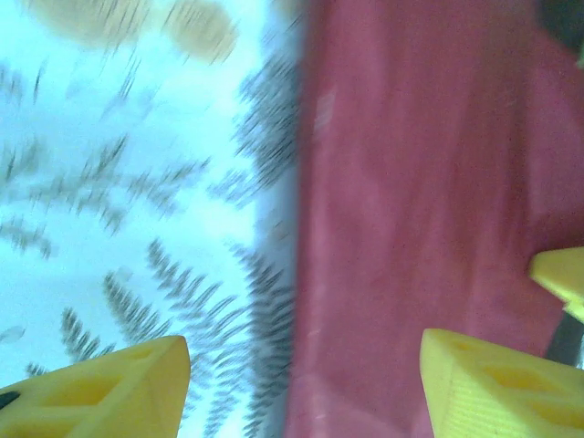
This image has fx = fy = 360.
- How far are the pincers' tips from the red paper seen at (443, 134)?
- 6.3 inches.
